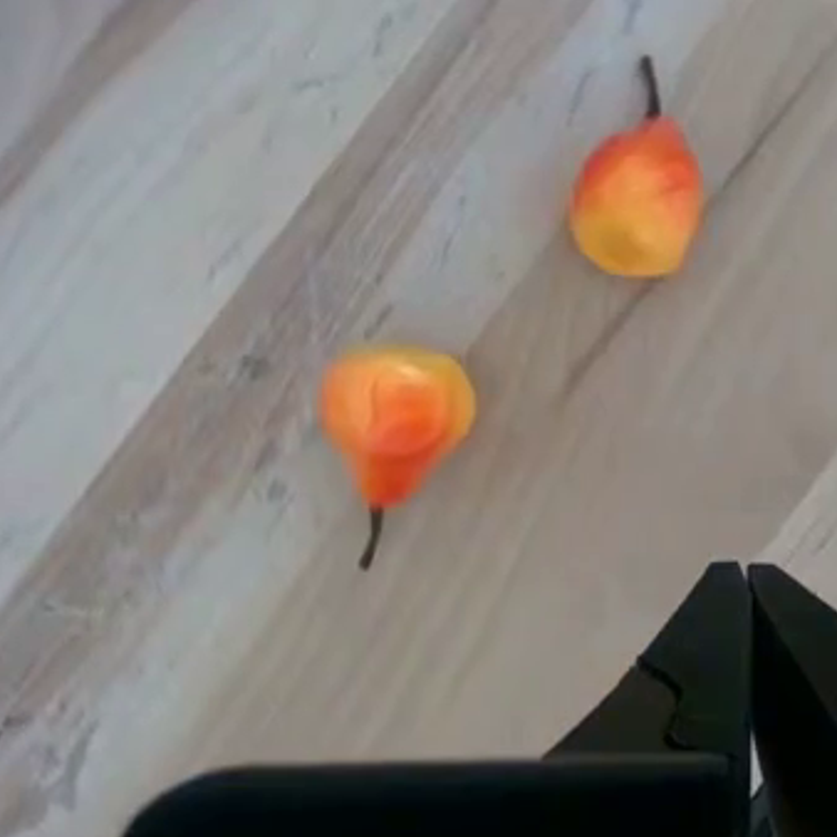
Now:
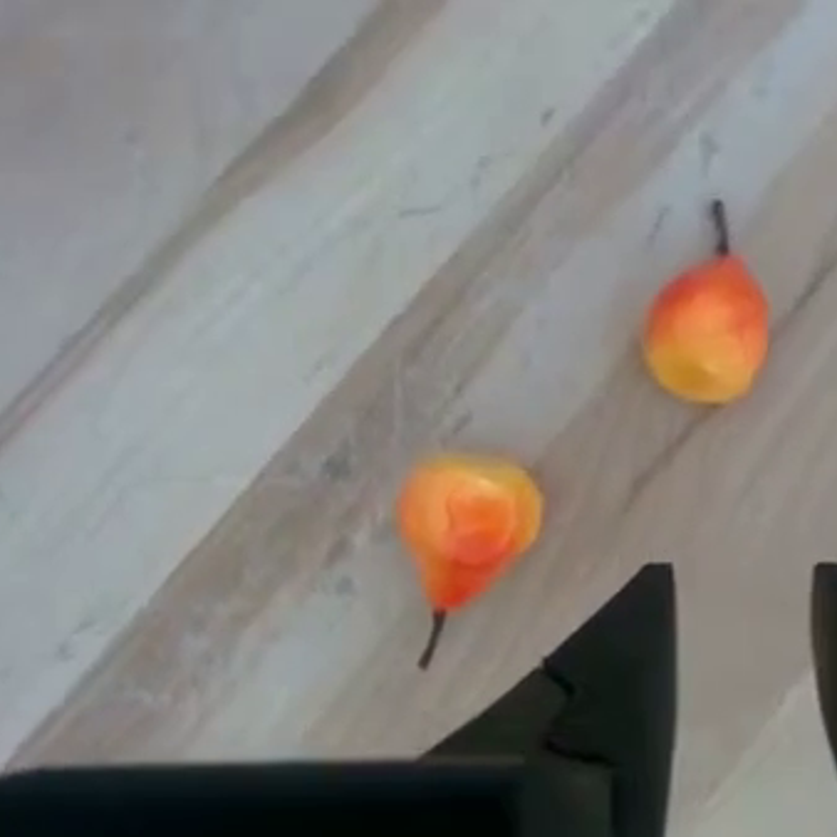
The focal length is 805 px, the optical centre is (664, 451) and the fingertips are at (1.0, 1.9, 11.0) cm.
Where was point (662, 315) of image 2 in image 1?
[589, 187]
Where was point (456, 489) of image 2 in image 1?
[379, 381]
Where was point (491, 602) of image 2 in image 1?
[432, 499]
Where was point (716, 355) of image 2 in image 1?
[650, 226]
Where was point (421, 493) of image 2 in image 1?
[343, 389]
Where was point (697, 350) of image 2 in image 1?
[628, 222]
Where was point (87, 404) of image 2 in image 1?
out of view
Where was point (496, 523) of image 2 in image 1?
[424, 415]
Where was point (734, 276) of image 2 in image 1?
[664, 140]
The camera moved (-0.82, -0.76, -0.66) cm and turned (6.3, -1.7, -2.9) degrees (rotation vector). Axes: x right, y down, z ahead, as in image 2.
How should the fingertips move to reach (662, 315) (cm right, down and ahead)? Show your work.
In image 1: (589, 187)
Lens distortion: small
Corrected for the turn = (589, 187) rotated by (-6.3, 1.7, 2.9) degrees = (626, 280)
Shift in x = 626 − 662 = -36 px
Pixels from centre = 626 − 664 = -38 px
Depth = (focal length × move right − pixels from centre × move ahead) / shift = (805 × (-0.82) − (-38) × (-0.66)) / (-36) = (-660.1 − 25.08) / (-36) = -685.18 / (-36) = 19.0 cm
Right of the camera = (x − centre x) × depth / focal length = (662 − 664) × 19.0 / 805 = 0.0 cm
Down from the camera = (y − centre y) × depth / focal length = (315 − 451) × 19.0 / 805 = -3.2 cm
From the fingertips = (right, down, depth) − fingertips = (0.0, -3.2, 19.0) − (1.0, 1.9, 11.0) = (-1.0, -5.1, 8.0) cm
Between the fingers? no
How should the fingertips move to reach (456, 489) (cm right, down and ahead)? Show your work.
In image 1: (379, 381)
Lens distortion: small
Corrected for the turn = (379, 381) rotated by (-6.3, 1.7, 2.9) degrees = (408, 456)
Shift in x = 408 − 456 = -48 px
Pixels from centre = 408 − 664 = -256 px
Depth = (focal length × move right − pixels from centre × move ahead) / shift = (805 × (-0.82) − (-256) × (-0.66)) / (-48) = (-660.1 − 168.96) / (-48) = -829.06 / (-48) = 17.3 cm
Right of the camera = (x − centre x) × depth / focal length = (456 − 664) × 17.3 / 805 = -4.5 cm
Down from the camera = (y − centre y) × depth / focal length = (489 − 451) × 17.3 / 805 = 0.8 cm
From the fingertips = (right, down, depth) − fingertips = (-4.5, 0.8, 17.3) − (1.0, 1.9, 11.0) = (-5.5, -1.1, 6.3) cm
Between the fingers? no
